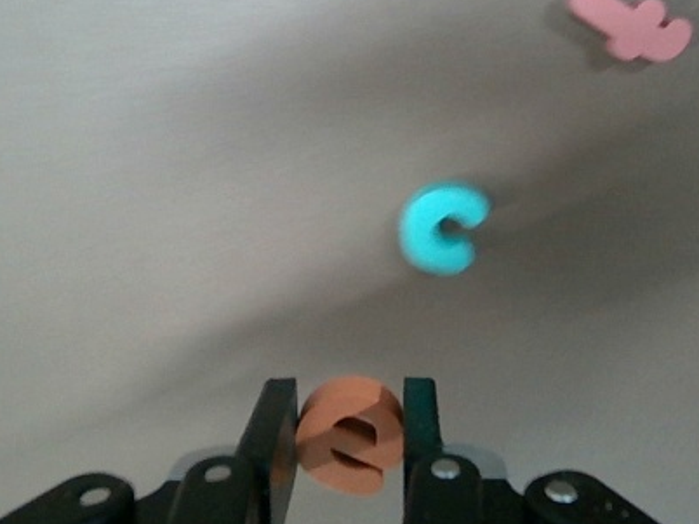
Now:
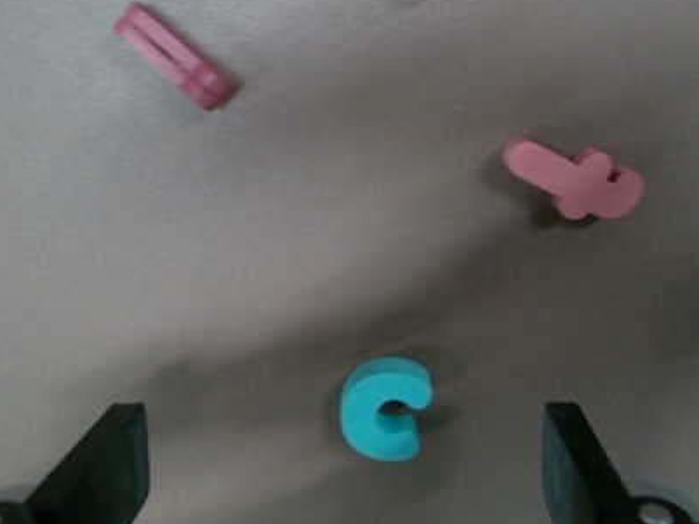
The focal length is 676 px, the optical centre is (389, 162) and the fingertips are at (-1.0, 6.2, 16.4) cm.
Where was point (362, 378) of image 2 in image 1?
[423, 196]
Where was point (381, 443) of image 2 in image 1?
[436, 254]
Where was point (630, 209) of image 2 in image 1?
[677, 55]
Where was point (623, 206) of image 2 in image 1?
[671, 51]
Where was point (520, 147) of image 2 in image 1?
out of view
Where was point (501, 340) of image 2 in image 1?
[552, 170]
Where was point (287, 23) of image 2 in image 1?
out of view
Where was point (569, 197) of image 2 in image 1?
[624, 40]
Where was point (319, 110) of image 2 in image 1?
out of view
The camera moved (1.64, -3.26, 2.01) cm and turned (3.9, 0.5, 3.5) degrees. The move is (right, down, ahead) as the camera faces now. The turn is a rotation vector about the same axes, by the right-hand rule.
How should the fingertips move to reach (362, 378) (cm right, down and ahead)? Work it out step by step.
Match in image 1: (423, 196)
Lens distortion: small
Without the rotation = (423, 196) rotated by (-3.9, -0.5, -3.5) degrees = (421, 240)
Disparity in y = 240 − 378 = -138 px
Pixels from centre = 240 − 162 = 78 px
Depth = (focal length × move down − pixels from centre × move ahead) / disparity = (676 × (-3.26) − 78 × 2.01) / (-138) = (-2203.76 − 156.78) / (-138) = -2360.54 / (-138) = 17.1 cm
Right of the camera = (x − centre x) × depth / focal length = (362 − 389) × 17.1 / 676 = -0.7 cm
Down from the camera = (y − centre y) × depth / focal length = (378 − 162) × 17.1 / 676 = 5.5 cm
Offset = (right, down, depth) − fingertips = (-0.7, 5.5, 17.1) − (-1.0, 6.2, 16.4) = (0.3, -0.7, 0.7) cm
Between the fingers? maybe
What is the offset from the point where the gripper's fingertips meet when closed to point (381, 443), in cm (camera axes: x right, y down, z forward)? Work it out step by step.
Match in image 1: (436, 254)
Lens distortion: small
Without the rotation = (436, 254) rotated by (-3.9, -0.5, -3.5) degrees = (438, 298)
Disparity in y = 298 − 443 = -145 px
Pixels from centre = 298 − 162 = 136 px
Depth = (focal length × move down − pixels from centre × move ahead) / disparity = (676 × (-3.26) − 136 × 2.01) / (-145) = (-2203.76 − 273.36) / (-145) = -2477.12 / (-145) = 17.1 cm
Right of the camera = (x − centre x) × depth / focal length = (381 − 389) × 17.1 / 676 = -0.2 cm
Down from the camera = (y − centre y) × depth / focal length = (443 − 162) × 17.1 / 676 = 7.1 cm
Offset = (right, down, depth) − fingertips = (-0.2, 7.1, 17.1) − (-1.0, 6.2, 16.4) = (0.8, 0.9, 0.7) cm
Between the fingers? yes
